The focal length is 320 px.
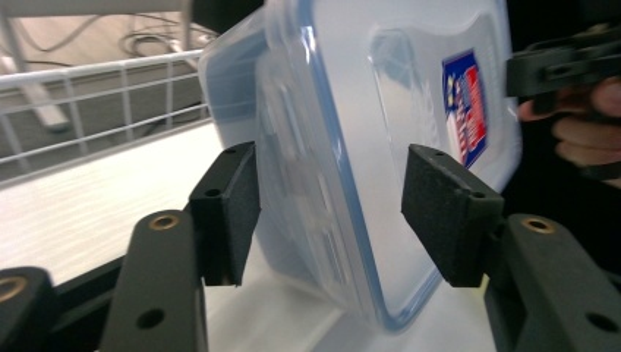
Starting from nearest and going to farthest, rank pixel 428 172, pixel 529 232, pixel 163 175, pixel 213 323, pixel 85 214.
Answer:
pixel 529 232 < pixel 428 172 < pixel 213 323 < pixel 85 214 < pixel 163 175

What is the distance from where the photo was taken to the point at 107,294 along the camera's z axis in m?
0.068

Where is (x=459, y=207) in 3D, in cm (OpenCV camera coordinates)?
(3.7, 0.8, 7.8)

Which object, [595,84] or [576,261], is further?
[595,84]

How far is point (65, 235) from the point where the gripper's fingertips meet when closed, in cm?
35.0

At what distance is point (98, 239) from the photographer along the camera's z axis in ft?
1.106

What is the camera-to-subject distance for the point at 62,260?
0.312 m

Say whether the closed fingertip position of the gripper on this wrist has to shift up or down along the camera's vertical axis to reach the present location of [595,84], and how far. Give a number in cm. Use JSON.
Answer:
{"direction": "up", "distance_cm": 6.1}

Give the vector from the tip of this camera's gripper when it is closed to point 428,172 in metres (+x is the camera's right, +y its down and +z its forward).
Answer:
(0.024, -0.003, -0.020)

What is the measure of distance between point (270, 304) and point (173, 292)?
305 mm

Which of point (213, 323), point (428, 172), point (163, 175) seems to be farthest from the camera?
point (163, 175)

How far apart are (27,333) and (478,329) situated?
473mm

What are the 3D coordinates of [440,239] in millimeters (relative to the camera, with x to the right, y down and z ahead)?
(35, 17, 86)

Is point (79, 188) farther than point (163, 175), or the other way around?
point (163, 175)

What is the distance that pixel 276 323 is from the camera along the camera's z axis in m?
0.323

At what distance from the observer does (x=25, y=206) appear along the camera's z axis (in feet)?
1.113

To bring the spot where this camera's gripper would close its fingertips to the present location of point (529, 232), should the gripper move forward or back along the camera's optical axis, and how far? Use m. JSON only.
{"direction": "back", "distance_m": 0.043}

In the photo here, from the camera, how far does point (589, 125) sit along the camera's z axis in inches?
9.00

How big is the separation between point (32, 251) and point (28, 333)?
34.6 centimetres

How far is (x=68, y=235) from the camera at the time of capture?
0.331 meters

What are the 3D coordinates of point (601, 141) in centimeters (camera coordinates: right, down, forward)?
(20.8, -2.5, 22.6)

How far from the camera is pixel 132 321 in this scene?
48mm

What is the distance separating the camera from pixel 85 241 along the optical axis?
33.2cm

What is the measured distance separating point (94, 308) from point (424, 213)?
85 millimetres

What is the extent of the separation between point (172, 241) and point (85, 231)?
1.150 feet

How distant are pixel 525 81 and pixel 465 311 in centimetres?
33.8
